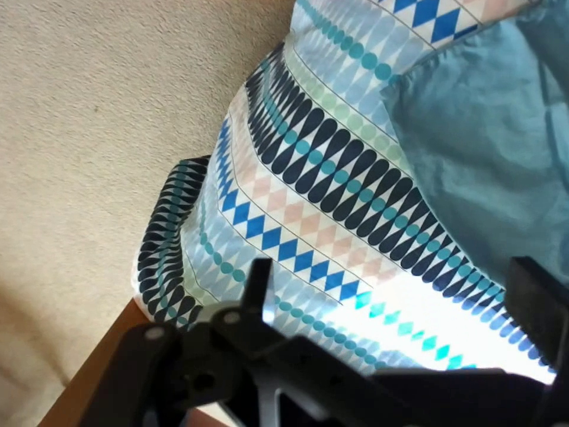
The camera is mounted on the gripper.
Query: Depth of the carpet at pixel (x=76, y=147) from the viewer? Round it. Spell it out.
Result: One hundred twenty-one centimetres.
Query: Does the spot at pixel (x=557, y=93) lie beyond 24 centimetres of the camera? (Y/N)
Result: Y.
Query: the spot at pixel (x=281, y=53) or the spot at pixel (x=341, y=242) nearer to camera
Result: The spot at pixel (x=341, y=242).
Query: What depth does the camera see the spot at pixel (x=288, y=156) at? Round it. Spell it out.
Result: Fifty-one centimetres.
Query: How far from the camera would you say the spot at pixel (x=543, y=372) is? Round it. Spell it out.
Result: Sixty-two centimetres.
